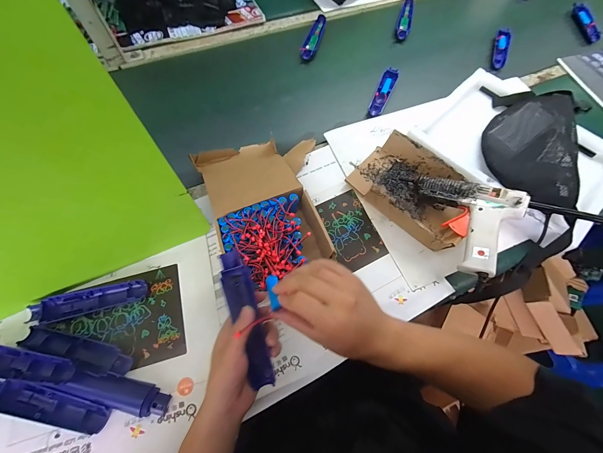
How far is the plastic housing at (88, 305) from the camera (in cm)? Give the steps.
Opposite edges: (31, 315), (147, 285)
Physical size ≈ 18.7 cm
Apparent size = √((147 − 31)² + (315 − 285)²) = 120 px
Focal length ≈ 260 px
Distance = focal length × physical size ÷ apparent size = 260 × 18.7 ÷ 120 = 40.5 cm
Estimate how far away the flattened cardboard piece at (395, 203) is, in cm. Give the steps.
Opposite edges: (359, 165), (461, 241)
Physical size ≈ 24.4 cm
Apparent size = √((461 − 359)² + (241 − 165)²) = 127 px
Distance = focal length × physical size ÷ apparent size = 260 × 24.4 ÷ 127 = 50.0 cm
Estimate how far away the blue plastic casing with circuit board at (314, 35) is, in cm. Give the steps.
Opposite edges: (325, 16), (303, 61)
Physical size ≈ 13.5 cm
Apparent size = √((325 − 303)² + (61 − 16)²) = 50 px
Distance = focal length × physical size ÷ apparent size = 260 × 13.5 ÷ 50 = 70.2 cm
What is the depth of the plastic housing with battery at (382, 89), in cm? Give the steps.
Opposite edges: (393, 68), (371, 118)
Physical size ≈ 13.2 cm
Apparent size = √((393 − 371)² + (118 − 68)²) = 55 px
Distance = focal length × physical size ÷ apparent size = 260 × 13.2 ÷ 55 = 62.4 cm
